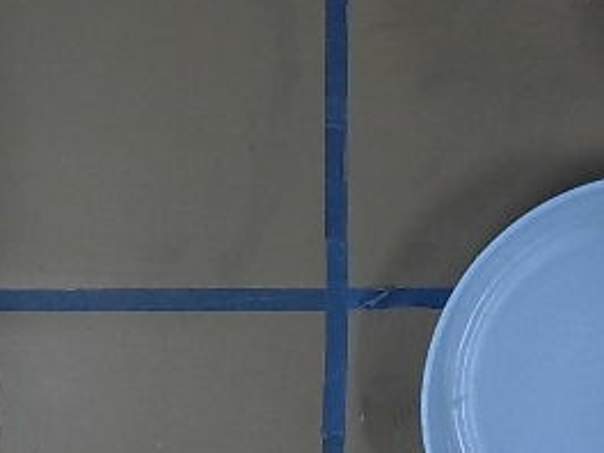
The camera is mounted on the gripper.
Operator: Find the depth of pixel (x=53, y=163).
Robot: 46 centimetres
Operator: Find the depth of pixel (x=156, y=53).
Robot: 46 centimetres
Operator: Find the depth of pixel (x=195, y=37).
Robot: 46 centimetres
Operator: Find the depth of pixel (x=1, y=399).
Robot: 47 centimetres
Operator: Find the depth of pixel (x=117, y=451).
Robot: 47 centimetres
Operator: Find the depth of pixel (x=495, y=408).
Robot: 48 centimetres
